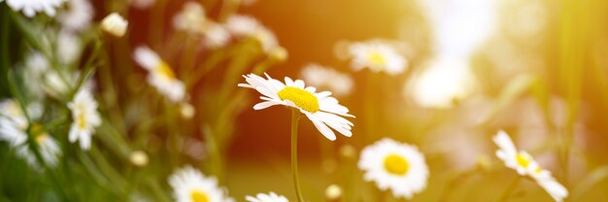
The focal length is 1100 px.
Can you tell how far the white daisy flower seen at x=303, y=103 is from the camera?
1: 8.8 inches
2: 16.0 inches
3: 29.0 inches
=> 2
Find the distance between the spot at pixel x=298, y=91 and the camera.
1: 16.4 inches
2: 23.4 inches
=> 1
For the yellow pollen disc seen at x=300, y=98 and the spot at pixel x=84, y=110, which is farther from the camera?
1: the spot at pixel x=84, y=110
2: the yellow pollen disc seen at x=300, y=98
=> 1
